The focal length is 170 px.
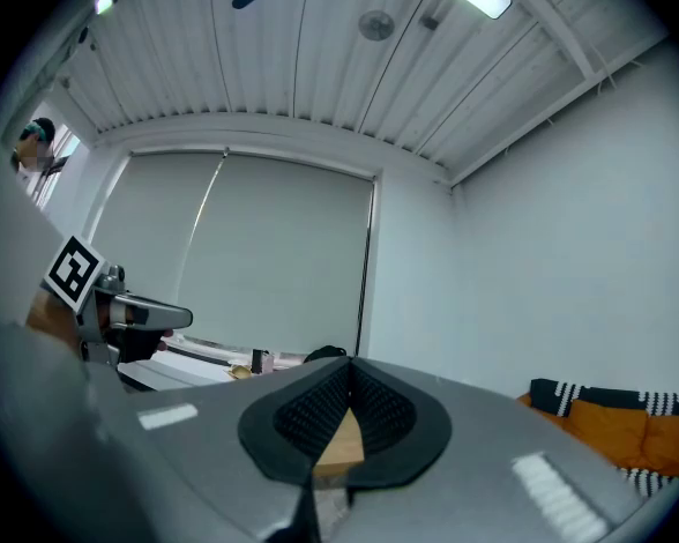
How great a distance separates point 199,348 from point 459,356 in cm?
263.2

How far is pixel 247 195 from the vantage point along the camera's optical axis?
60.94 inches

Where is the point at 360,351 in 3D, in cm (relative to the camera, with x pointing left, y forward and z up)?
(-18.8, 148.6, -73.0)

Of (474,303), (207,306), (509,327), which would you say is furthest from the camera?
(474,303)

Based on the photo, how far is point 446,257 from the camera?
5.390 ft

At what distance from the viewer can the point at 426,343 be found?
1.44m

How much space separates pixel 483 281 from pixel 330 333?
5.073ft

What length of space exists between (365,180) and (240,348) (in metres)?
2.17

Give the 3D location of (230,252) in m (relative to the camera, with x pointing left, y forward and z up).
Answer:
(0.986, 1.445, 0.173)

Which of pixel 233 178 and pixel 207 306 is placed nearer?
pixel 207 306

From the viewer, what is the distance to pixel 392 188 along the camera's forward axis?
1.64m

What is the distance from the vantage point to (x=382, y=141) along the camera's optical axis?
163.7 centimetres

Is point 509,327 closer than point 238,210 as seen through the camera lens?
Yes

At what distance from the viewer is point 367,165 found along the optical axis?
1.71 metres

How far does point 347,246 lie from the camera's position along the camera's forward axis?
5.501ft

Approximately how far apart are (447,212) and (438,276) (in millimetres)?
824

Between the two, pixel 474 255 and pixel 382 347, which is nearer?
pixel 382 347

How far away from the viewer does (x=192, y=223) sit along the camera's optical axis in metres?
1.40

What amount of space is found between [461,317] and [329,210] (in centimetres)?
176.3

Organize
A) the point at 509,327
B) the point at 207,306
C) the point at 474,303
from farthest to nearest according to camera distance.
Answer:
the point at 474,303 > the point at 207,306 > the point at 509,327

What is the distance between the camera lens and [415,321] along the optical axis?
4.758 ft

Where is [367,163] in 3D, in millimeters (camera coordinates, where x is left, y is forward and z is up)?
(-287, 1670, 1152)

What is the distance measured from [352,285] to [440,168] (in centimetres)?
179.8
